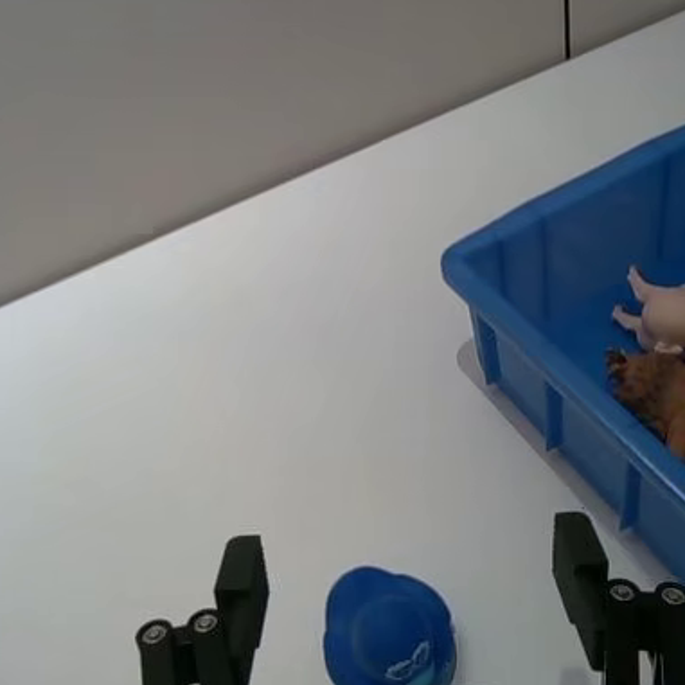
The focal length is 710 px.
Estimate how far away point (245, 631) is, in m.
0.152
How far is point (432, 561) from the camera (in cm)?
28.3
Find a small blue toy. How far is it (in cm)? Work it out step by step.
Location: (389, 642)
Edge pixels: (323, 638), (450, 622)
Span in the image = sqrt((450 - 323)^2 + (638 - 622)^2) = 128 px
Physical span: about 4.3 cm
Distance = focal length * physical span / span in the image = 710 * 4.3 / 128 = 23.9 cm
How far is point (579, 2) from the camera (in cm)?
54.5
